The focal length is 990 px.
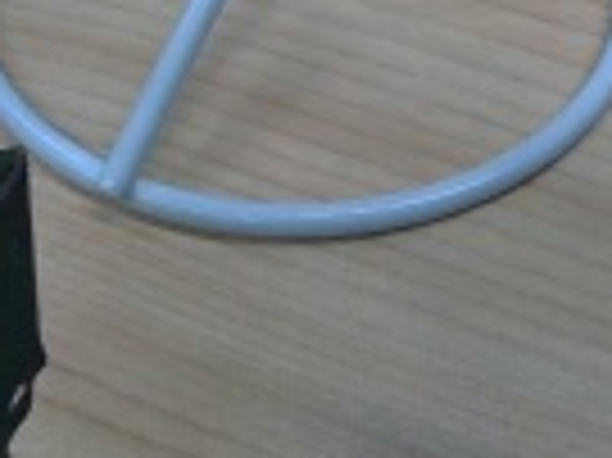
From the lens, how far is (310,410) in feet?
0.466

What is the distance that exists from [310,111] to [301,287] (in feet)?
0.117

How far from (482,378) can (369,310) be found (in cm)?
1.9

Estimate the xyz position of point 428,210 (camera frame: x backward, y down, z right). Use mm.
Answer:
(-157, -3, 19)

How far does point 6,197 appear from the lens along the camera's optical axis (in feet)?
0.284

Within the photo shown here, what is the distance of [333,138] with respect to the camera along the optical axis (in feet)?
0.556

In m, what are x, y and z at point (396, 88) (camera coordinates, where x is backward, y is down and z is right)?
(-0.176, -0.025, 0.016)

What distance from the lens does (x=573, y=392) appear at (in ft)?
0.470

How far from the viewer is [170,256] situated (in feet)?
0.513

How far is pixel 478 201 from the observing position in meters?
0.160

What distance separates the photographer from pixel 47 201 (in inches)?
6.41

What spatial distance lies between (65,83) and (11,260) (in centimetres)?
9.4

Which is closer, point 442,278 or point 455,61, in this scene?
point 442,278

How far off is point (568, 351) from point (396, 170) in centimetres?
4.1

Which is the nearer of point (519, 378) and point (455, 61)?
point (519, 378)

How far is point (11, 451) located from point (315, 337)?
46 millimetres

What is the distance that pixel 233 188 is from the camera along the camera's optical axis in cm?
16.4

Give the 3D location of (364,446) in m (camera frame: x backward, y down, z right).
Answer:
(-0.139, 0.030, 0.008)

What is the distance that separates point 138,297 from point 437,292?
0.046 metres

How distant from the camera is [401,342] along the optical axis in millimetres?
148

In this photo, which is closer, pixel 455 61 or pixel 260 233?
pixel 260 233
